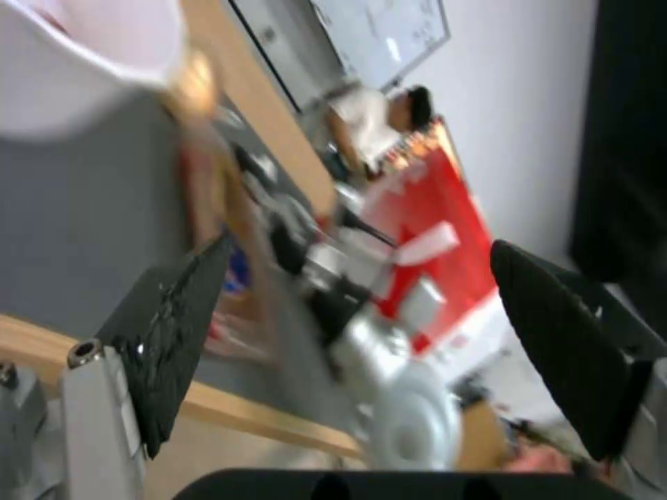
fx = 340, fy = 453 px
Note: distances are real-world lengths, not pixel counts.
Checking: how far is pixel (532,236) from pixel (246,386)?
561.7 centimeters

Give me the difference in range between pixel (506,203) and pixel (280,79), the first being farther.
125.8 centimeters

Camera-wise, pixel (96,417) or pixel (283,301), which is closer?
Pixel (96,417)

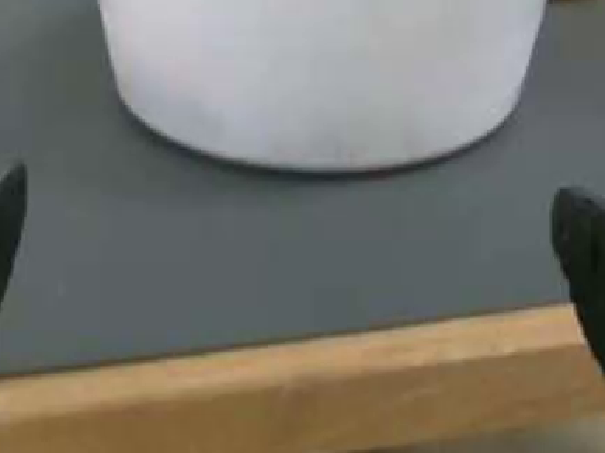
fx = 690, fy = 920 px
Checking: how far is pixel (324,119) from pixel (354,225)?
3.0 centimeters

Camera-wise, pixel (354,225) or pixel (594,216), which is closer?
Pixel (594,216)

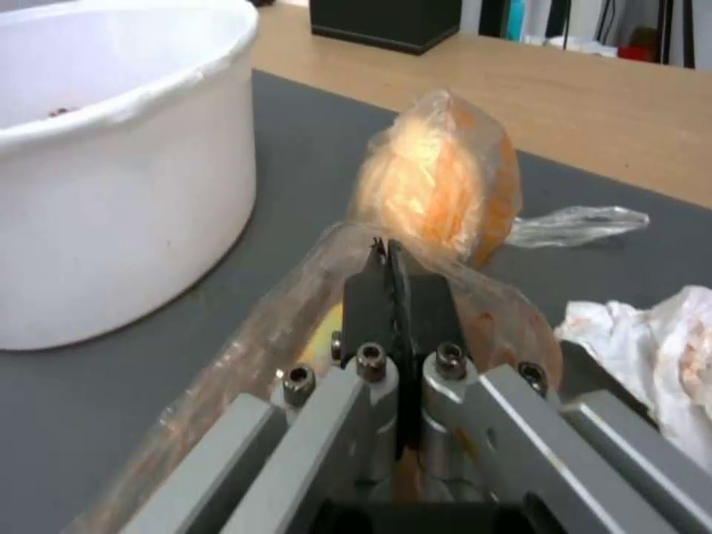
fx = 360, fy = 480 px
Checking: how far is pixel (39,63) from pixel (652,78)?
58.6 centimeters

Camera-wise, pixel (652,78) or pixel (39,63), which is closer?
Pixel (39,63)

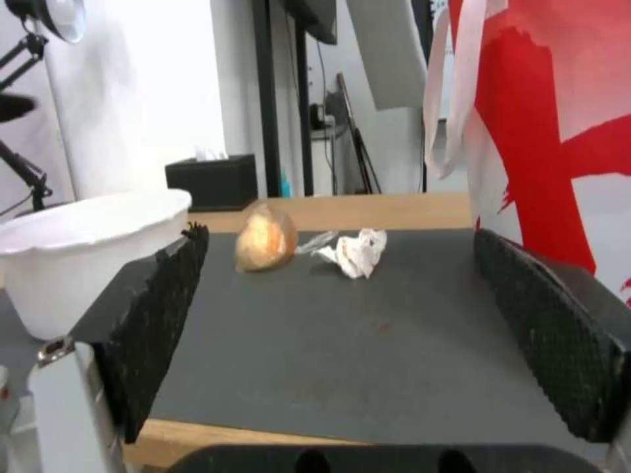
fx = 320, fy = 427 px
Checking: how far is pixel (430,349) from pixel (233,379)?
18.9 centimeters

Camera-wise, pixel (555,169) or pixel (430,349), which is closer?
Pixel (555,169)

